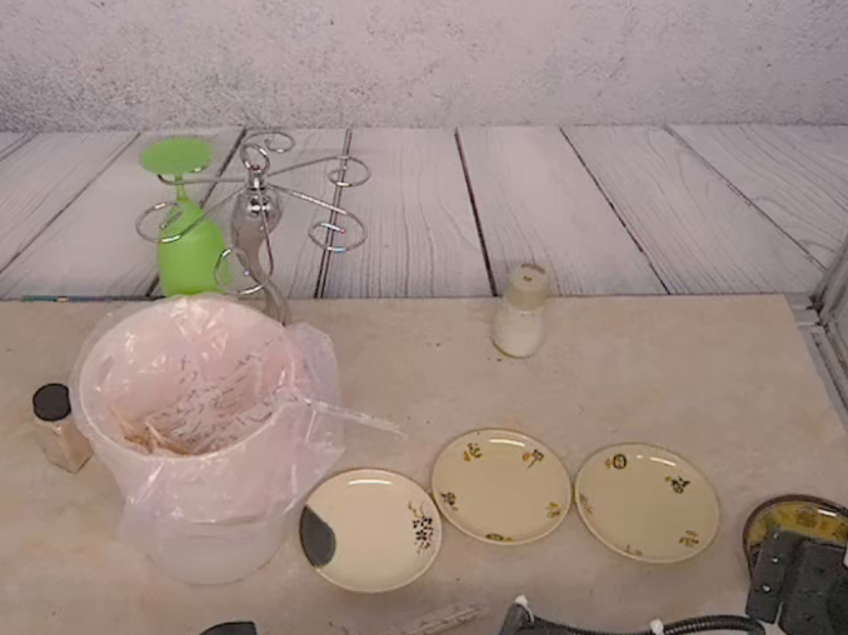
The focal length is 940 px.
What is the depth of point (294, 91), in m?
1.047
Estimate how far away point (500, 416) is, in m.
1.122
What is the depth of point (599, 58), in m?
1.015
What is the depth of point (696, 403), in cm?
113.5
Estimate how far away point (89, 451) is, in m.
0.812
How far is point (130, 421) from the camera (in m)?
0.917
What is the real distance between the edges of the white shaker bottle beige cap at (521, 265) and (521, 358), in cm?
12.7
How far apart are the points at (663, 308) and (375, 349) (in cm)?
38.7
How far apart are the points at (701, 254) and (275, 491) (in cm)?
70.6
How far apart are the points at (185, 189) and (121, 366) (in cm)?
23.1
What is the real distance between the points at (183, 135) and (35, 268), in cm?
29.2
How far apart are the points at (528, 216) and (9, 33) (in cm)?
63.2
